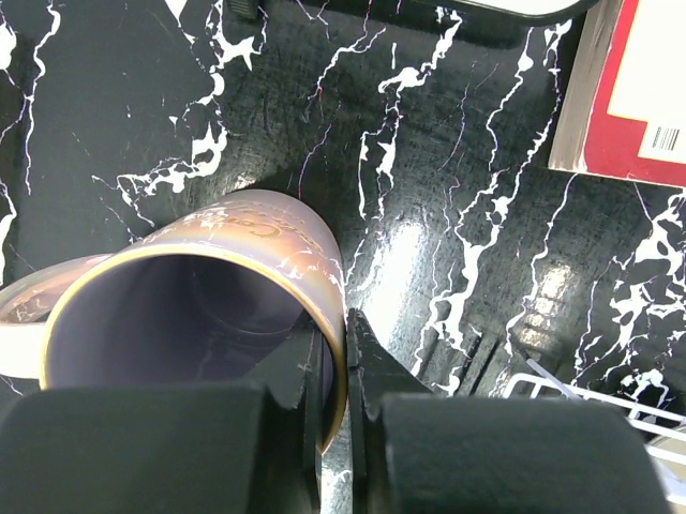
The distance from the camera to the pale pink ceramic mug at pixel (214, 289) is 7.9 in.
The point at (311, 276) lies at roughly 4.7 in from the camera.
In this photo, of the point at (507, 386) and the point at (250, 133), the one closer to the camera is the point at (250, 133).
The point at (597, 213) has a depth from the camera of 8.6 in.
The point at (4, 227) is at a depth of 8.8 in.
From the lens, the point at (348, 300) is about 9.2 in away.
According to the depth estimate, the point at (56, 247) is 8.9 in from the camera.
